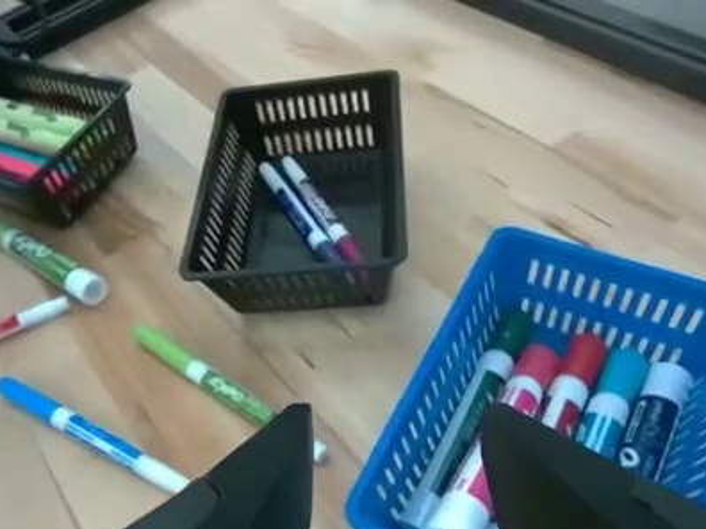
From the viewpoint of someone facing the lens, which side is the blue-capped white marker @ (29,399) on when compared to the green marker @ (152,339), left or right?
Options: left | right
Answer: right
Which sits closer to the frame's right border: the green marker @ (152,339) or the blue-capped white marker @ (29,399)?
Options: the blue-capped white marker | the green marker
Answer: the green marker
